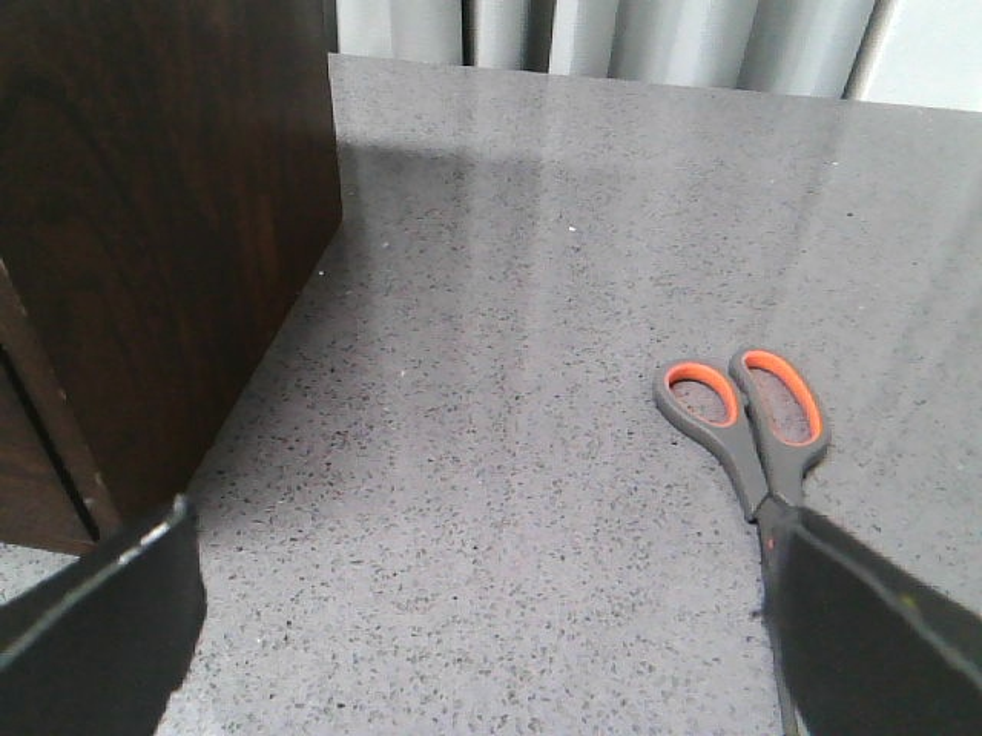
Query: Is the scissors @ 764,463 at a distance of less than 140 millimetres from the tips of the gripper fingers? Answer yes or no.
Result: no
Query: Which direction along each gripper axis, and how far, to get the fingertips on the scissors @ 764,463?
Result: right: 120 millimetres / down: 92 millimetres / forward: 194 millimetres
